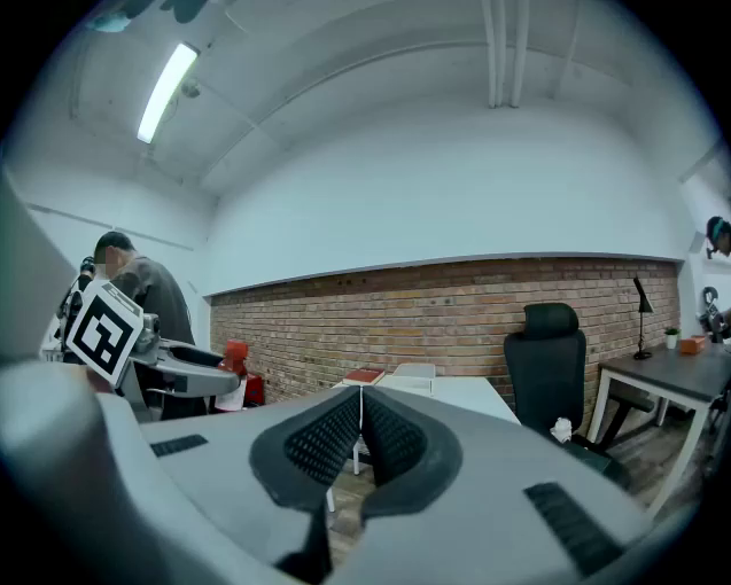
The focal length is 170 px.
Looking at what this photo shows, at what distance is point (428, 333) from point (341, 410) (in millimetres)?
981

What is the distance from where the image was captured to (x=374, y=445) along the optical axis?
0.086 metres

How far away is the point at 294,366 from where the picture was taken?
131.6 centimetres

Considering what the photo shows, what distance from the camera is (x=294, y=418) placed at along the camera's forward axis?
0.066 meters

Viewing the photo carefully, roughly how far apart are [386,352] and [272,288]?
1181 mm

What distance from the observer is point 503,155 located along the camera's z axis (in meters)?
0.746

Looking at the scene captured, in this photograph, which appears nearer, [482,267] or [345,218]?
[482,267]

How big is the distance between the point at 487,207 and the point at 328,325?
4.119 feet

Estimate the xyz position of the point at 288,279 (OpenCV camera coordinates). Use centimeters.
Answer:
(-58.4, -10.1, 125.2)

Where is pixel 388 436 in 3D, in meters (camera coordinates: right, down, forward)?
(0.012, 0.078, 0.077)

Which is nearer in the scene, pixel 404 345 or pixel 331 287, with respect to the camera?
pixel 404 345

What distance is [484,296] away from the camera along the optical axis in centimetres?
87.5

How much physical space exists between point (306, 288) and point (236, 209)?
61.77 inches

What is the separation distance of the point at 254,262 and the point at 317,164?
1.050 meters

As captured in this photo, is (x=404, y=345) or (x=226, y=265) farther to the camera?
(x=226, y=265)

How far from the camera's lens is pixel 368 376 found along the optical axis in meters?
0.888

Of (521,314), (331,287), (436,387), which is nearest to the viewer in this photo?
(436,387)

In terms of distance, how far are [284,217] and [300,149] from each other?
84.1 centimetres

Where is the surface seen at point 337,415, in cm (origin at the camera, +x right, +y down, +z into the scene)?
(-1.5, 6.9, 8.4)

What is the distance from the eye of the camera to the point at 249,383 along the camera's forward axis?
1.317 metres

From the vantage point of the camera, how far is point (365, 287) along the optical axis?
1.158m

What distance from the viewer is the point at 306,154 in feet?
4.534

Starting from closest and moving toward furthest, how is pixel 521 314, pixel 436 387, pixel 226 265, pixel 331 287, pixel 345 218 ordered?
pixel 436 387
pixel 521 314
pixel 345 218
pixel 331 287
pixel 226 265
